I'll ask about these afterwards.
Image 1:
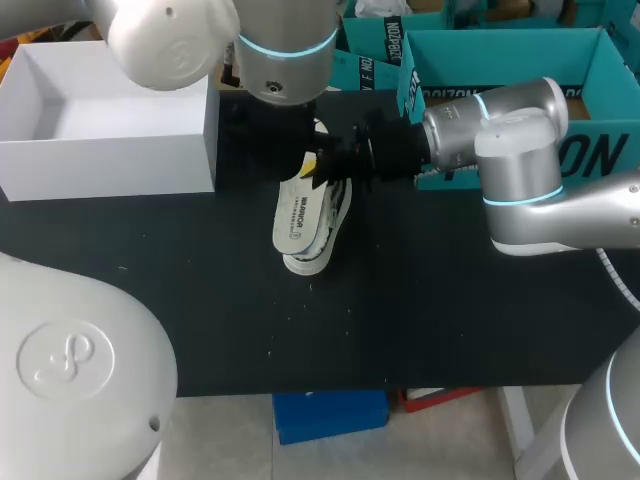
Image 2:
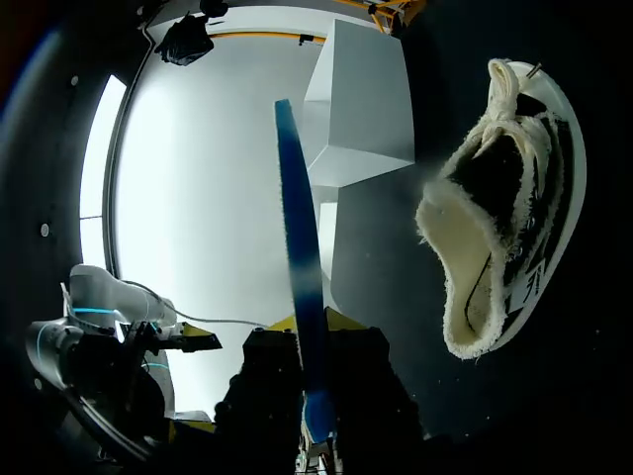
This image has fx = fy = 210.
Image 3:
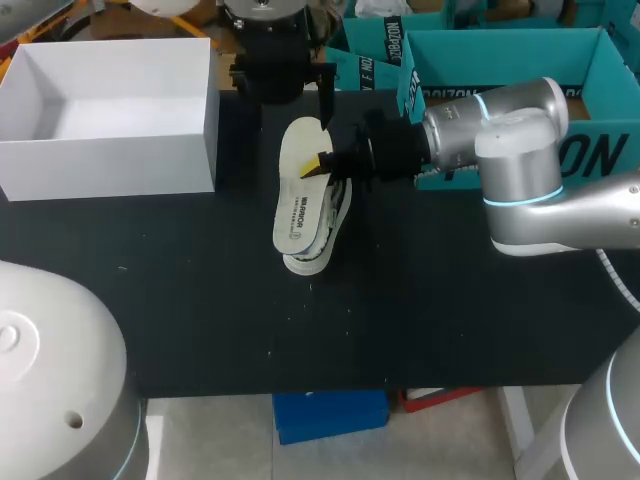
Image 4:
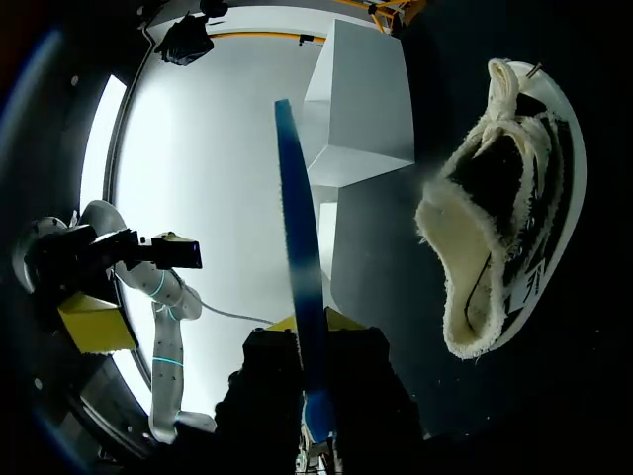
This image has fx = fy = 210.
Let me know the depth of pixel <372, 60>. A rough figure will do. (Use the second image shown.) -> approx. 10 in
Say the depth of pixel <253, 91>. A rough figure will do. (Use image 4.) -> approx. 48 in
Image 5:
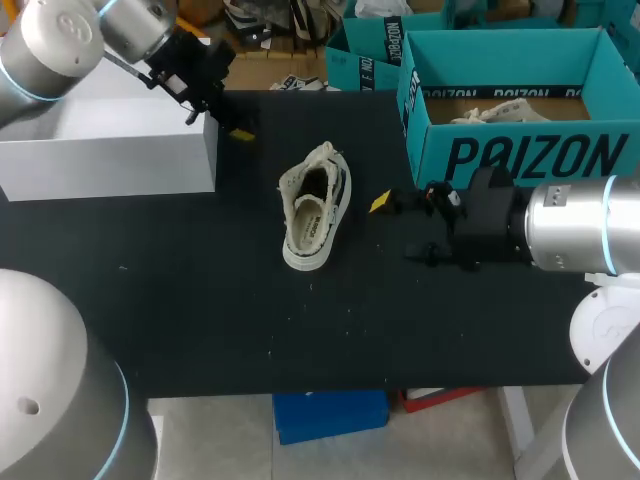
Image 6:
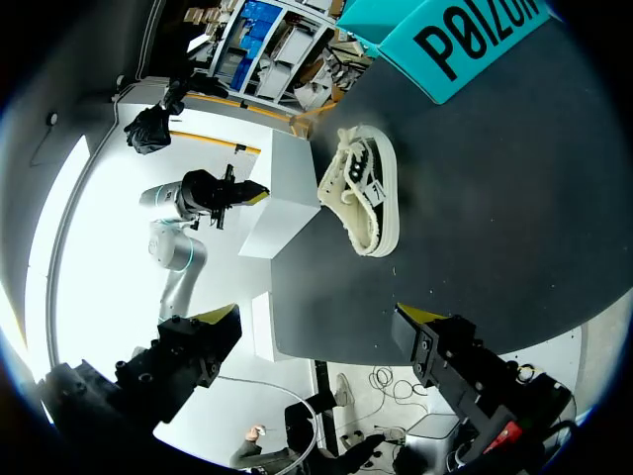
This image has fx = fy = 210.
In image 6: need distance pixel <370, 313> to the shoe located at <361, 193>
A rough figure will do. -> approx. 8 in
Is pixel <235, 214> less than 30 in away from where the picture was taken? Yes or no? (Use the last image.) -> no
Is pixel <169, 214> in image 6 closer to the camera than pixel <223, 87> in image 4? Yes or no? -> yes
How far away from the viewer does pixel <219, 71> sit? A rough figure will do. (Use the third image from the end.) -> approx. 44 in
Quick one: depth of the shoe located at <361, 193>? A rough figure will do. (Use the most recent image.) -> approx. 12 in
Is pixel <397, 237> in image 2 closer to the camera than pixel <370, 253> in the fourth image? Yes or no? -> yes
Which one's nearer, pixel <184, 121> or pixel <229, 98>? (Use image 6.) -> pixel <184, 121>
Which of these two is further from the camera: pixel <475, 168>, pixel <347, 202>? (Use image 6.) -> pixel <347, 202>
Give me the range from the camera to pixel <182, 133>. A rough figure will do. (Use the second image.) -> approx. 47 in
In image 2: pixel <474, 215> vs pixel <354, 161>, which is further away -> pixel <354, 161>
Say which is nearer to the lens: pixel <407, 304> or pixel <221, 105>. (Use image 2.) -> pixel <407, 304>
